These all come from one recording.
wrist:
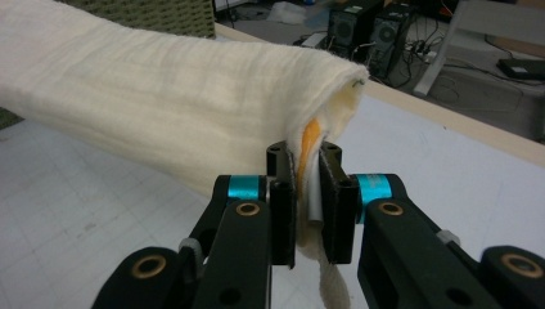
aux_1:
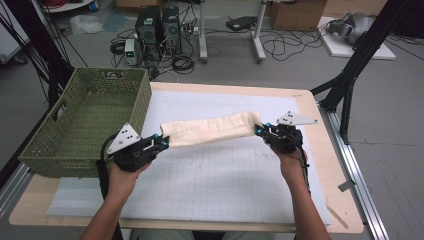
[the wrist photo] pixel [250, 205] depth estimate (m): 0.070
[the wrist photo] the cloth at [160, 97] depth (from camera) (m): 0.131
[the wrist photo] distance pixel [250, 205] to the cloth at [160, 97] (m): 0.087
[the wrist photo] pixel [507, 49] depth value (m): 1.929
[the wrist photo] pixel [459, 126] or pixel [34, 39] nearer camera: pixel [34, 39]
